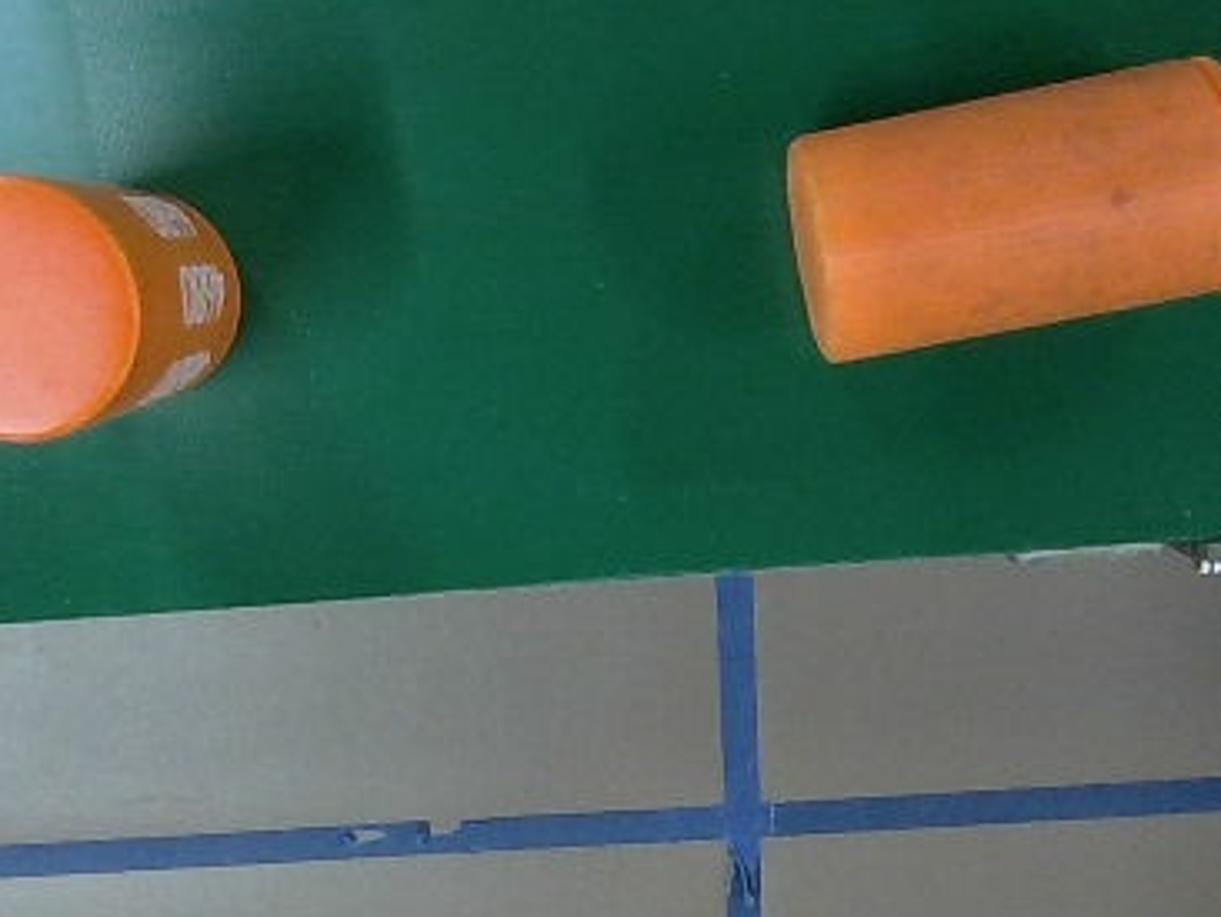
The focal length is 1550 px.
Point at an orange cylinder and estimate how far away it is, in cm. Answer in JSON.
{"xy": [1085, 198], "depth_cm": 28.7}
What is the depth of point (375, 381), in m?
0.34
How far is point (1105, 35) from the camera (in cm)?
32.1
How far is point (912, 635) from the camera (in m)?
0.42
